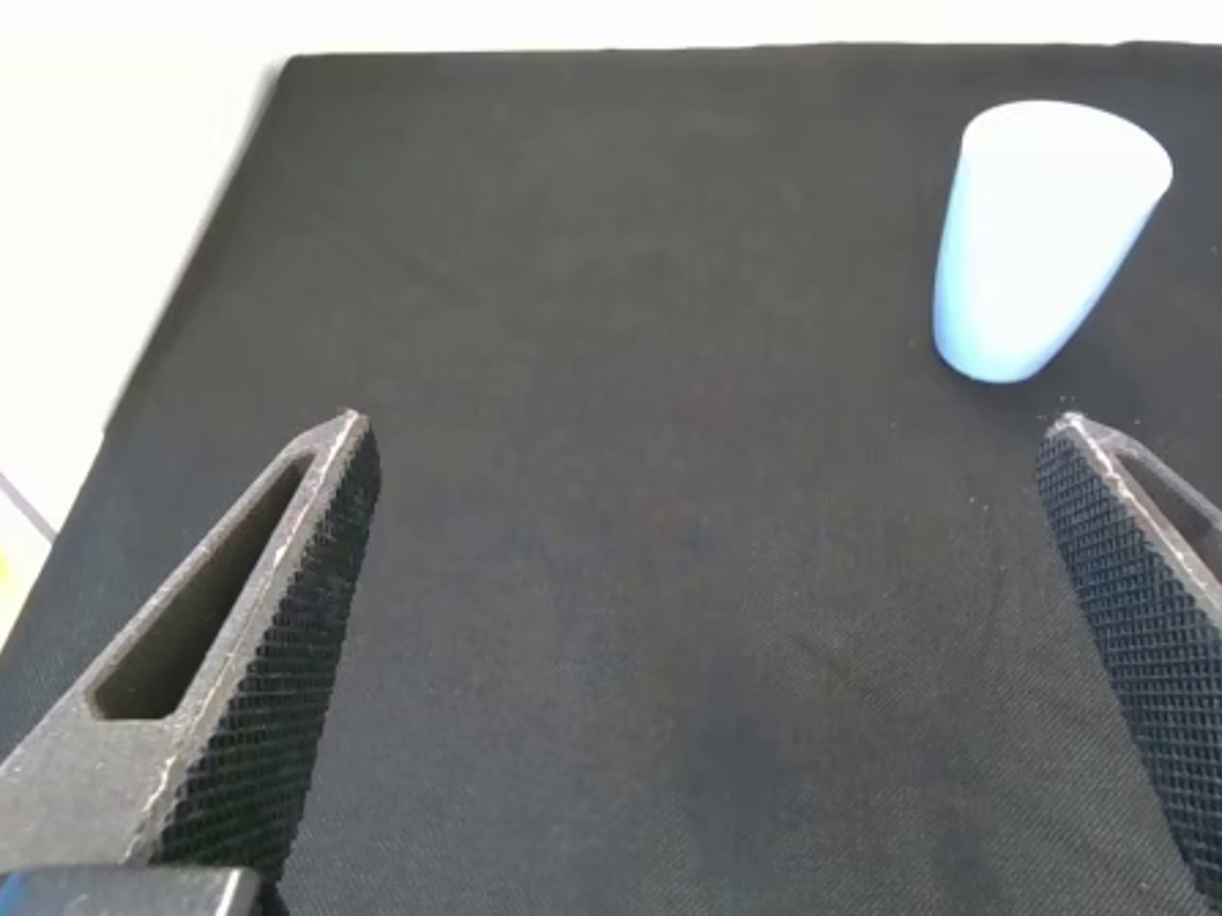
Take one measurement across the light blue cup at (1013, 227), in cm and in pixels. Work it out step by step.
True size ≈ 7.3 cm
Edges: (952, 190), (1106, 283)
Apparent size = √((1106 - 952)² + (283 - 190)²) = 180 px
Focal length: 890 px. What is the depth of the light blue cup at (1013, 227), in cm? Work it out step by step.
Distance = focal length × true size / apparent size = 890 × 7.3 / 180 = 36.1 cm
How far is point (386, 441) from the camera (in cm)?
40.2
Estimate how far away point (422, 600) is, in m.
0.352
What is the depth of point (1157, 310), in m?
0.444
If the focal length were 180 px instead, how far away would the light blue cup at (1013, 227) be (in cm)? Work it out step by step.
Distance = focal length × true size / apparent size = 180 × 7.3 / 180 = 7.3 cm
